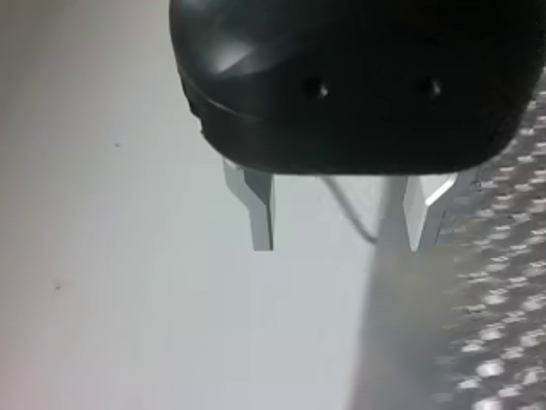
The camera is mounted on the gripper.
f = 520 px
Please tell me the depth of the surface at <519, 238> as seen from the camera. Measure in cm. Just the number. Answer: 29.5
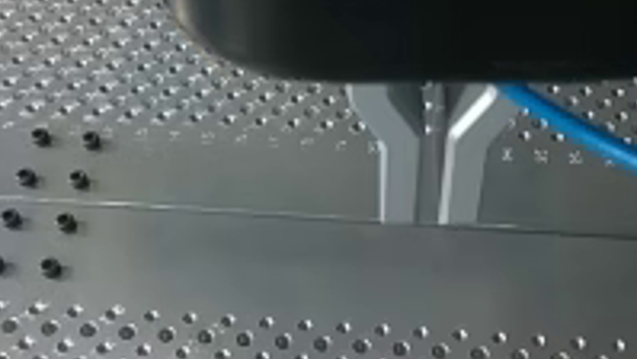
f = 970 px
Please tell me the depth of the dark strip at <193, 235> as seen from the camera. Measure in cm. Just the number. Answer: 53.8
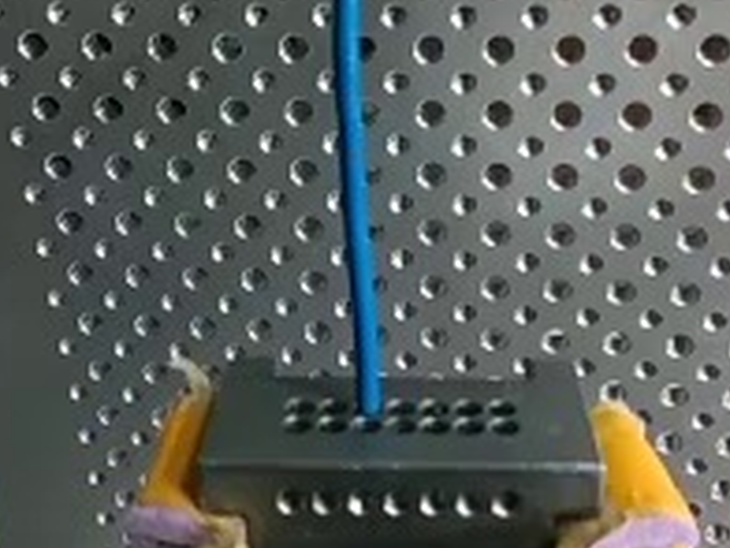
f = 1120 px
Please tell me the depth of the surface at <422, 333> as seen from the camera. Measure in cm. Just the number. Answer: 37.6
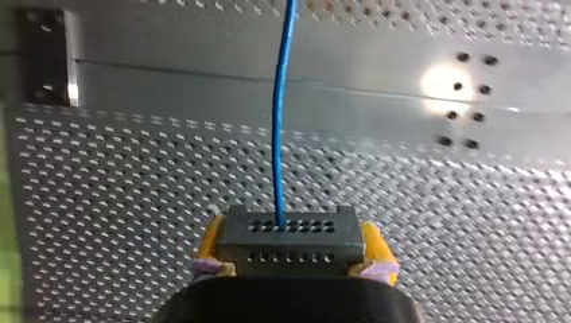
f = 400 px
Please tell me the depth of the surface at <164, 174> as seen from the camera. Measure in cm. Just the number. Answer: 47.2
